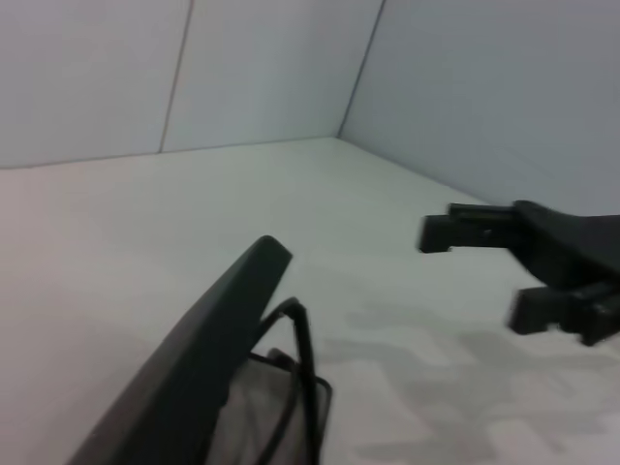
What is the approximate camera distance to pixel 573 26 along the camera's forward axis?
2.362ft

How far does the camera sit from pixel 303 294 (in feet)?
1.316

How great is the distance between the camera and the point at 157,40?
1.601 feet

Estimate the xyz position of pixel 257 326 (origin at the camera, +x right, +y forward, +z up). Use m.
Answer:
(-0.016, 0.203, -0.031)

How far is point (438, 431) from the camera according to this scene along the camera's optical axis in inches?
12.24

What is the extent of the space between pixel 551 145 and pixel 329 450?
0.615 metres

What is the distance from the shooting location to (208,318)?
0.187m

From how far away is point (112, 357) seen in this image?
0.283m

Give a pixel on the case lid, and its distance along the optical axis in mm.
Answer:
[214,330], 184 mm

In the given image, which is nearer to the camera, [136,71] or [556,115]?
[136,71]

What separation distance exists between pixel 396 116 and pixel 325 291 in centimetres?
48.9

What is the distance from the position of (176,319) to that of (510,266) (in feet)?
1.261

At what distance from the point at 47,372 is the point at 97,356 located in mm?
24

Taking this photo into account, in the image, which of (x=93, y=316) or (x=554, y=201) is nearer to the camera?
(x=93, y=316)

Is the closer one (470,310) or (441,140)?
(470,310)

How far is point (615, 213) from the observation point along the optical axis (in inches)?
29.53

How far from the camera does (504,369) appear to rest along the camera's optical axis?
39.5 centimetres

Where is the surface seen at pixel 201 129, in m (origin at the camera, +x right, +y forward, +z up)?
(-0.102, 0.593, 0.107)
